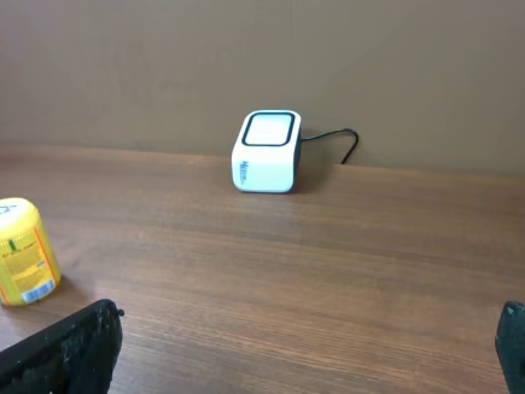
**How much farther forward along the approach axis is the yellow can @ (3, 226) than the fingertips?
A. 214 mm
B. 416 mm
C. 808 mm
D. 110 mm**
A

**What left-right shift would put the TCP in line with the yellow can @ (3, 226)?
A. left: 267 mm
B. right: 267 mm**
A

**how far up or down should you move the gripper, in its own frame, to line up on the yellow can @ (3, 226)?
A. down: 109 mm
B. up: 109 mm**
A

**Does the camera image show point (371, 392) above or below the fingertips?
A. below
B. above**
A

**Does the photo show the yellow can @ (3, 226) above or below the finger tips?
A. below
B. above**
B

